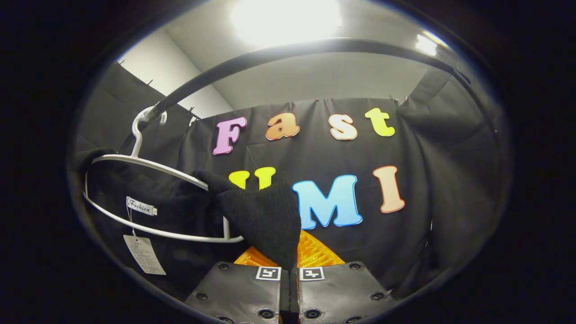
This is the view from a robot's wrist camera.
Query: closest to cam between the point at (261, 168) and the point at (181, 129)?
Result: point at (261, 168)
Query: For this image, determine the depth of the point at (323, 65). Use inches. Number only.
Result: 65.4
Query: What distance is the point at (302, 215) from the camera at? Use inches. Number only.
Result: 26.0
Query: How far into the scene is the point at (322, 69), counting from the camera? Use inches. Number only.
Result: 68.5
Query: Which is farther out, the point at (375, 77) or the point at (167, 142)?
Result: point at (375, 77)
